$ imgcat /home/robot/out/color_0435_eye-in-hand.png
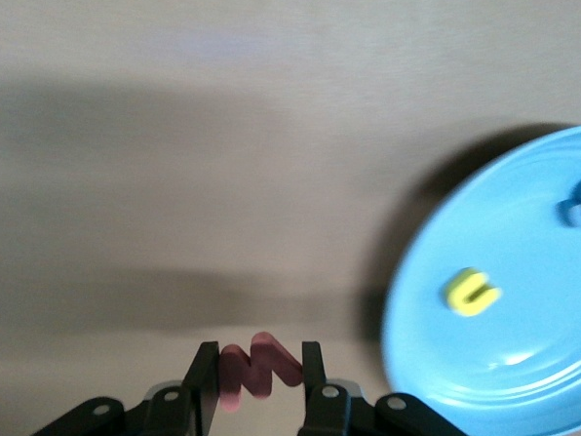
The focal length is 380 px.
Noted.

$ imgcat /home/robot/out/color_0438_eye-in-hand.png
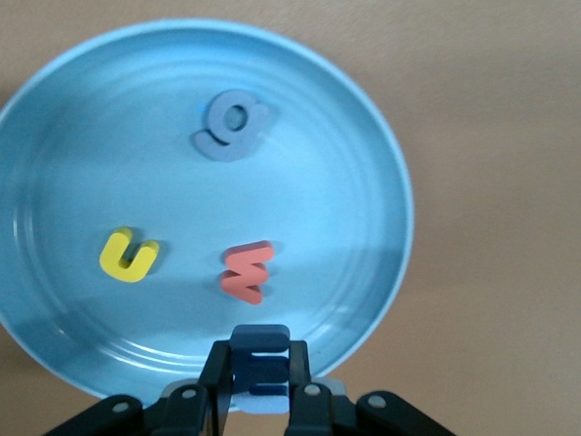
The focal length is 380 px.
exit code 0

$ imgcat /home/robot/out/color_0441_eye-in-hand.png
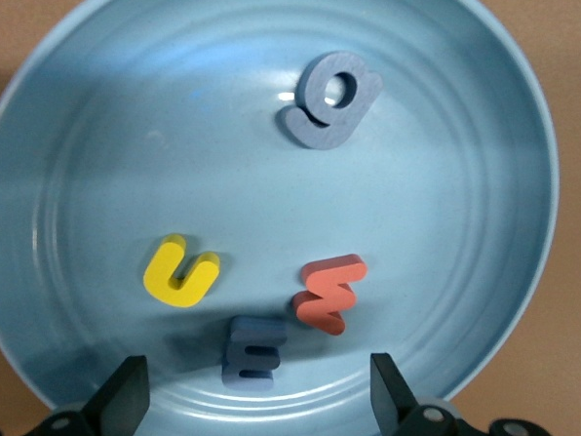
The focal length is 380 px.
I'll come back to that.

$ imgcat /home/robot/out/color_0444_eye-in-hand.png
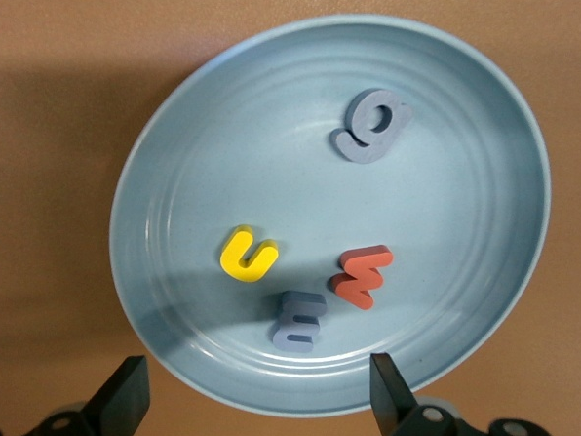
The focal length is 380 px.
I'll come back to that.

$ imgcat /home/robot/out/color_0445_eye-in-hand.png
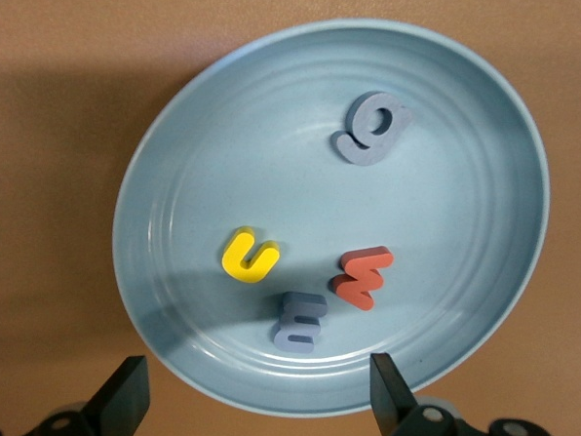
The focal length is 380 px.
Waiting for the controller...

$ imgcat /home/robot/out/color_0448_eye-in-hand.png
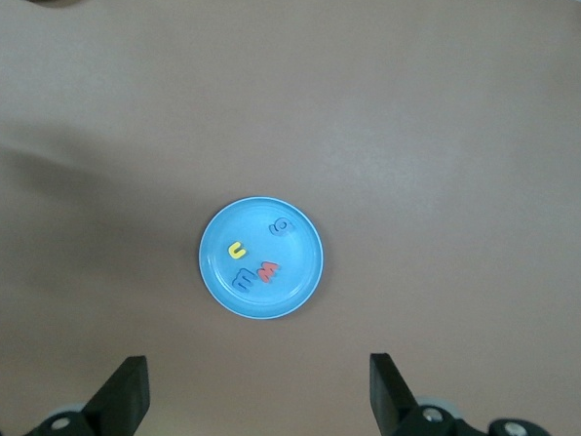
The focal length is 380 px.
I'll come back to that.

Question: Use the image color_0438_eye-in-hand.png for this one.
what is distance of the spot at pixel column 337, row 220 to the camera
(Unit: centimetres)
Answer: The spot at pixel column 337, row 220 sits about 20.1cm away.

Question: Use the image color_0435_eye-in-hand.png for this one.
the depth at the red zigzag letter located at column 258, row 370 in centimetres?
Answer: The camera is 14.3cm from the red zigzag letter located at column 258, row 370.

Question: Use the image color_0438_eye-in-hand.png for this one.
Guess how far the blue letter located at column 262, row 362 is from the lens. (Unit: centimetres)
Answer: Around 14.2cm.

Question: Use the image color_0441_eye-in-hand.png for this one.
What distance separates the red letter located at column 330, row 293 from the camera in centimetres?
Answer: The red letter located at column 330, row 293 sits about 15.2cm away.

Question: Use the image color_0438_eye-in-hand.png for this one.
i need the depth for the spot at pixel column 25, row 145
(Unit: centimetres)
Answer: It's roughly 15.0cm from the lens.

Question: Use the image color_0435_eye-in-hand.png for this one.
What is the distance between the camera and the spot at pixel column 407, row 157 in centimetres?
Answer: That's 19.1cm.

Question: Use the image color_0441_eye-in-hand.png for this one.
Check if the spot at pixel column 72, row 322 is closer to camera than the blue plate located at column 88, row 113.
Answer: no

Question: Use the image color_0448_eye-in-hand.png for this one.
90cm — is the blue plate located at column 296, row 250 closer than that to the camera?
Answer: yes

